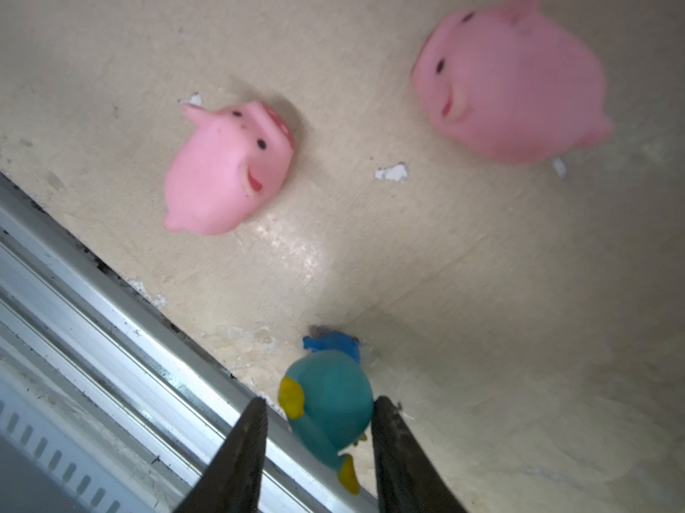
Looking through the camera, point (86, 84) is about 11 cm away.
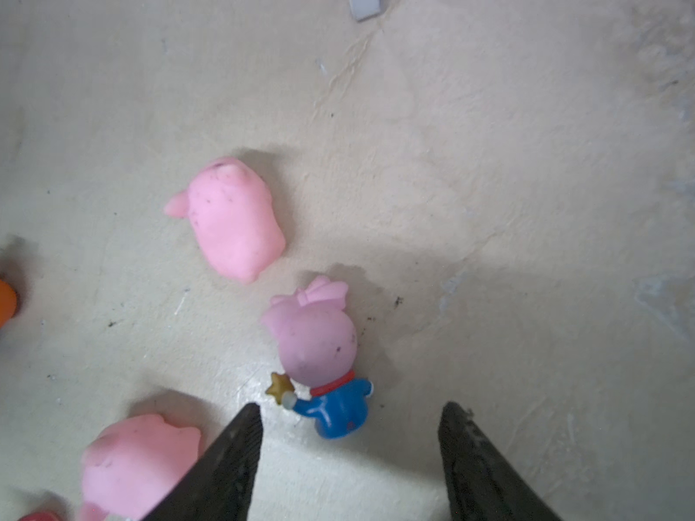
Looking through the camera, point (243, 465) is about 8 cm away.
